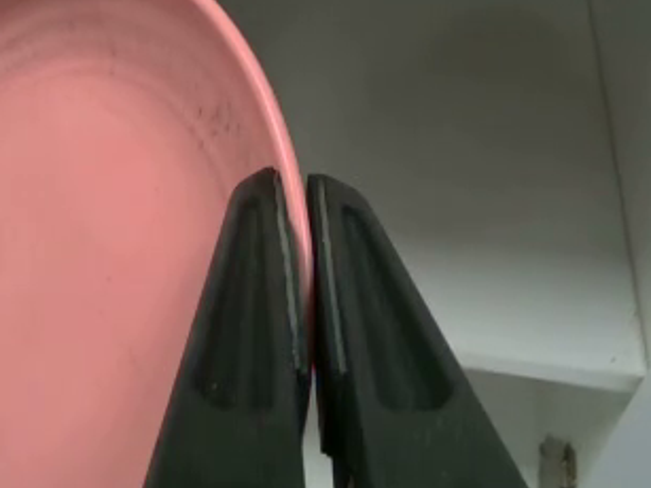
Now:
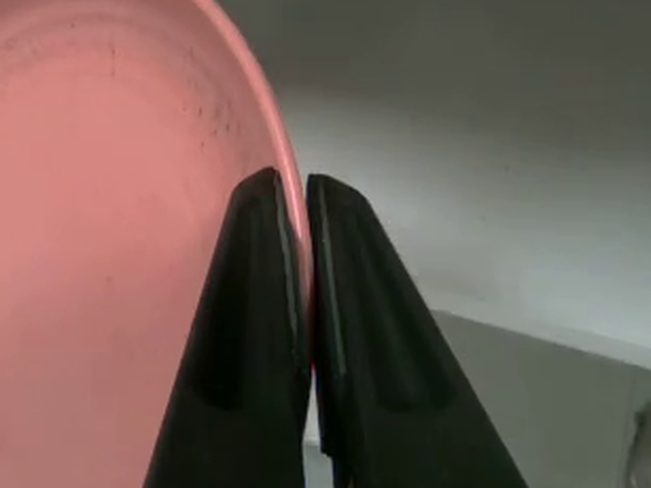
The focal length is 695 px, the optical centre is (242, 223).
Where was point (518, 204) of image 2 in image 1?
[429, 283]
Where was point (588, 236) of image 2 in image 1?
[473, 298]
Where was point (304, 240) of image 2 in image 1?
on the gripper
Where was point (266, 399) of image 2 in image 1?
on the gripper
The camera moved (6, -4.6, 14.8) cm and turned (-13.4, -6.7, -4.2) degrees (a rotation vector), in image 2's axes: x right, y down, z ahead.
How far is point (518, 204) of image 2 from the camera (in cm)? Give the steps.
Match in image 1: (429, 283)
Lens distortion: small
Corrected for the turn = (429, 283) rotated by (13.4, 6.7, 4.2) degrees = (522, 136)
Parallax in y = 136 - 204 = -68 px
Pixels from centre = 136 - 223 = -87 px
Depth = (focal length · move down - pixels from centre · move ahead) / parallax = (695 · (-4.6) - (-87) · 14.8) / (-68) = (-3197 - (-1287.6)) / (-68) = -1909.4 / (-68) = 28.1 cm
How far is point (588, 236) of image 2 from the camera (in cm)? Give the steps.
Match in image 1: (473, 298)
Lens distortion: small
Corrected for the turn = (473, 298) rotated by (13.4, 6.7, 4.2) degrees = (567, 155)
Parallax in y = 155 - 236 = -81 px
Pixels from centre = 155 - 223 = -68 px
Depth = (focal length · move down - pixels from centre · move ahead) / parallax = (695 · (-4.6) - (-68) · 14.8) / (-81) = (-3197 - (-1006.4)) / (-81) = -2190.6 / (-81) = 27.0 cm
